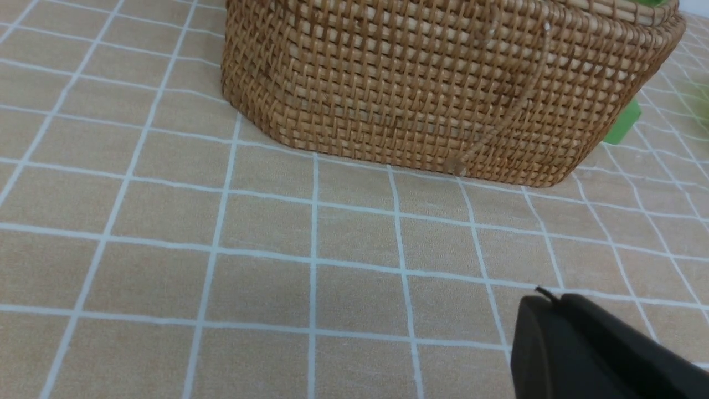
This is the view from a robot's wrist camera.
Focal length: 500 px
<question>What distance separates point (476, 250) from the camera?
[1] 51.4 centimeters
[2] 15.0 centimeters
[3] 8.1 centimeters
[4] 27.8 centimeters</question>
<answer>[4]</answer>
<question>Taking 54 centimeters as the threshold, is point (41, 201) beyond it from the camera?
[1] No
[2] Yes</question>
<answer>[1]</answer>
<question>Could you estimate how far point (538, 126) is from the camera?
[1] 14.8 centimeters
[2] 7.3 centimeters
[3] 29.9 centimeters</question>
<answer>[3]</answer>
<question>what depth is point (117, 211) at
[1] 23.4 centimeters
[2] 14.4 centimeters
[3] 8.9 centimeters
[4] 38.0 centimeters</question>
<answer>[1]</answer>
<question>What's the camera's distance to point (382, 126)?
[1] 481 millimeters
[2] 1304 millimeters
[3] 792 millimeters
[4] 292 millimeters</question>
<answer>[4]</answer>
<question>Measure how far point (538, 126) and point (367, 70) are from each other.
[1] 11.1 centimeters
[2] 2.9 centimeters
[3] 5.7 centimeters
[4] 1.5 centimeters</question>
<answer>[1]</answer>
